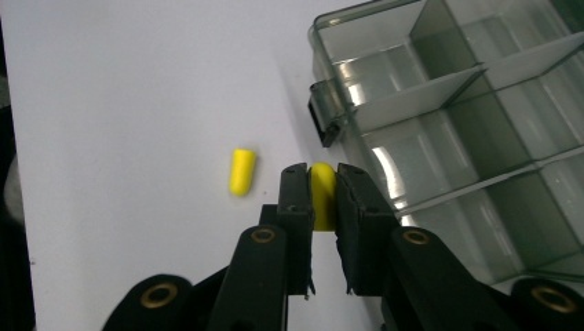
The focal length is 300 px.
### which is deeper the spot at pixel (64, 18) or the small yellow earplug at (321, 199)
Of the pair the spot at pixel (64, 18) and the small yellow earplug at (321, 199), the one farther out is the spot at pixel (64, 18).

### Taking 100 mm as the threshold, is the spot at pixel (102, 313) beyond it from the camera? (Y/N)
Y

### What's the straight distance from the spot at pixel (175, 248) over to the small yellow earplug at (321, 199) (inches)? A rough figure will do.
The actual distance between the spot at pixel (175, 248) and the small yellow earplug at (321, 199) is close to 4 in.

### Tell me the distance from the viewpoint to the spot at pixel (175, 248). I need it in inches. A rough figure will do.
From the viewpoint of this photo, the spot at pixel (175, 248) is 6 in away.

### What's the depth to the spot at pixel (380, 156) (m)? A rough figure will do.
Along the camera's viewing axis, the spot at pixel (380, 156) is 0.17 m out.

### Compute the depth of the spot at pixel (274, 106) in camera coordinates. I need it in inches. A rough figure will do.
Measured from the camera, the spot at pixel (274, 106) is 7 in away.

